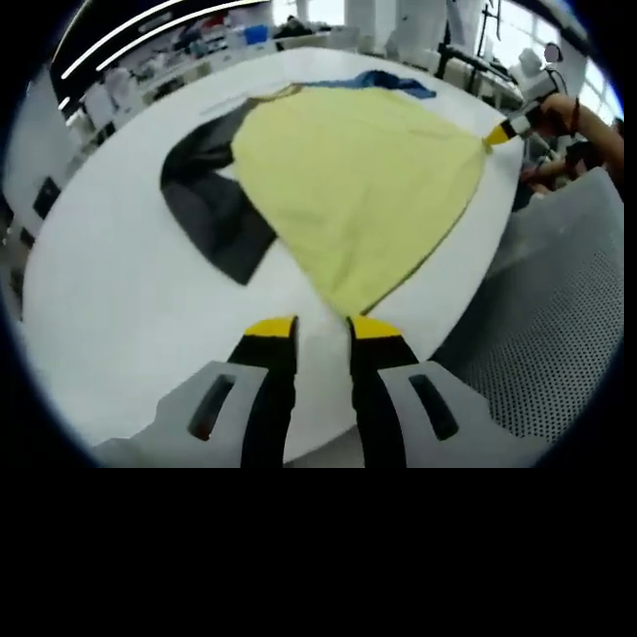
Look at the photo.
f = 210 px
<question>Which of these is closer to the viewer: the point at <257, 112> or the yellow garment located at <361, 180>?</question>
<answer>The yellow garment located at <361, 180>.</answer>
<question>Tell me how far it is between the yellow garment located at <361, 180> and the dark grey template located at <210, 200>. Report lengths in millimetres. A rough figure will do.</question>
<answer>163 millimetres.</answer>
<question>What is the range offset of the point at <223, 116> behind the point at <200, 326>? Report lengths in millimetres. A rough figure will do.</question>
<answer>179 millimetres.</answer>
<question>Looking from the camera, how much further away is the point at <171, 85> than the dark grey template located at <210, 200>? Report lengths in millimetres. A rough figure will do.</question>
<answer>2461 millimetres.</answer>
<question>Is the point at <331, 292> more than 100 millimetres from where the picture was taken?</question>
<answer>Yes.</answer>
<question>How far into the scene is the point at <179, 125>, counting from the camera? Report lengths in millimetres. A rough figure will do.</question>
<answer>357 millimetres.</answer>
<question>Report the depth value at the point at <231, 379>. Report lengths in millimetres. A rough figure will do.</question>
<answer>54 millimetres.</answer>
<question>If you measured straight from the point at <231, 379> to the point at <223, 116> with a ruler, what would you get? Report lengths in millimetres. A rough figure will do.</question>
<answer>400 millimetres.</answer>
